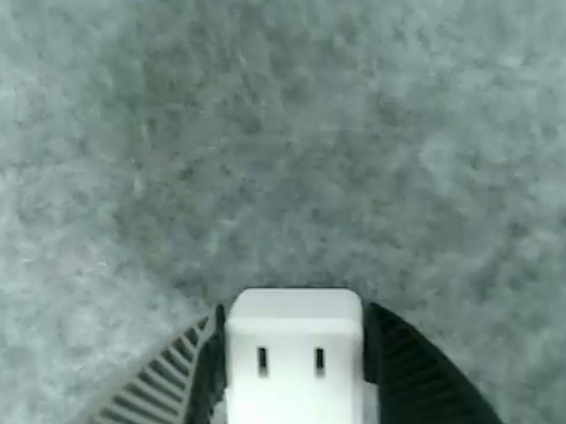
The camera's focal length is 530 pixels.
Q: Need to know how much deeper the spot at pixel (36, 365) is than the white outlet socket seen at (294, 403). Answer in centimetres.
A: 2.4
Q: From the camera, how far is the spot at pixel (508, 208)? Answer in centimetres.
A: 11.7
Q: Quick one: depth of the spot at pixel (18, 282)? Answer in centimetres.
A: 13.5
Q: Depth estimate for the spot at pixel (527, 284), please. Answer in centimetres.
A: 12.0
